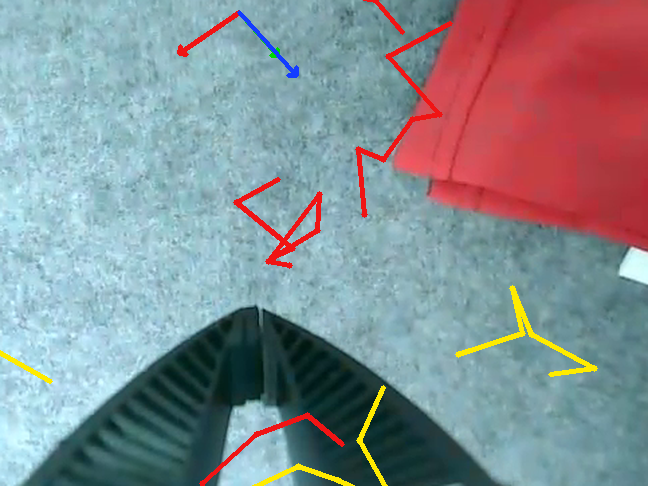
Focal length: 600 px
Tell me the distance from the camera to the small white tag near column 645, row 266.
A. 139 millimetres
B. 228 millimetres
B.
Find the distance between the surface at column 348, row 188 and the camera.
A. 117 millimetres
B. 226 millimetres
B.
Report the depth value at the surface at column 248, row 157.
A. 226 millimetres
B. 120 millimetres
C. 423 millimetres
A.
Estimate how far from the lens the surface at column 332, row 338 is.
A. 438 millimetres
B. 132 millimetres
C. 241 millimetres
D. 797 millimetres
C.
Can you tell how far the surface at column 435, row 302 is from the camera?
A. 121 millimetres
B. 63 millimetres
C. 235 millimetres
C.
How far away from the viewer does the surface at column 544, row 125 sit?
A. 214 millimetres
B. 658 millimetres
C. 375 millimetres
A.
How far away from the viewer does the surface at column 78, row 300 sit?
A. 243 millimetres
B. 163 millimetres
A.
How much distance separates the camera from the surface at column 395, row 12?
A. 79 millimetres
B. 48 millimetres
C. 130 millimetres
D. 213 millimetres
D.
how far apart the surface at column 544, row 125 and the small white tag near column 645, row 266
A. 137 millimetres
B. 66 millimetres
B.
